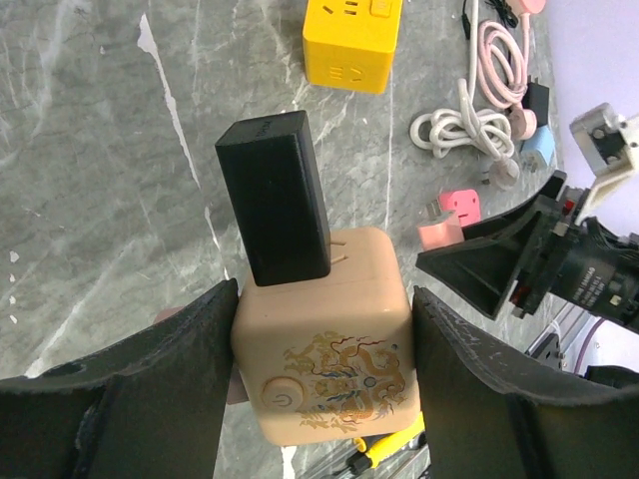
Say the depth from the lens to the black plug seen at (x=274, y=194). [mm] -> 128 mm
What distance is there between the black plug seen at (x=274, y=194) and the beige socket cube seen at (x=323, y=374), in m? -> 0.057 m
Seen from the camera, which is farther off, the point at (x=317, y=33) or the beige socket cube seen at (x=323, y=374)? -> the point at (x=317, y=33)
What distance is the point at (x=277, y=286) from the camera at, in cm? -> 13.9 cm
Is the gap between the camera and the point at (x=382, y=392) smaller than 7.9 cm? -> no
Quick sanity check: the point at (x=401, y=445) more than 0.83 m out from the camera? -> no
